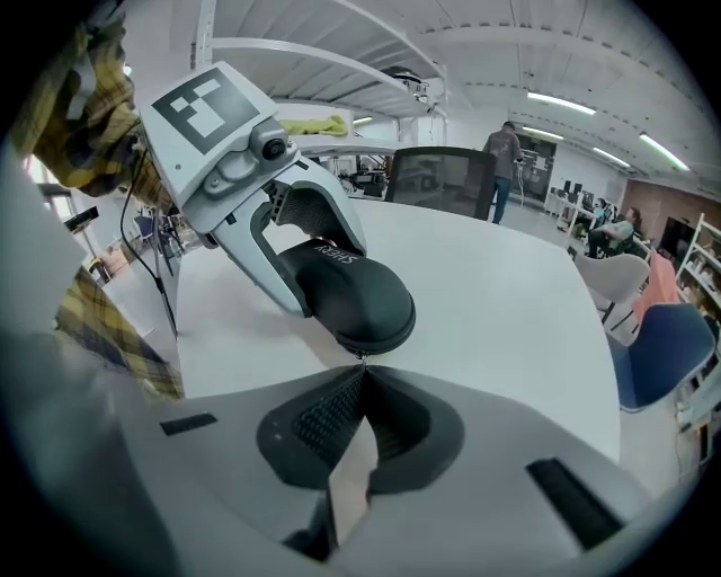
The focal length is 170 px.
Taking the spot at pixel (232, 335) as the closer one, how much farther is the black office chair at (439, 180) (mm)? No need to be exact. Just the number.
492
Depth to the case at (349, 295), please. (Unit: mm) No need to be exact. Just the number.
113
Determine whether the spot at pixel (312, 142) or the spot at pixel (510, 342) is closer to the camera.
spot at pixel (510, 342)
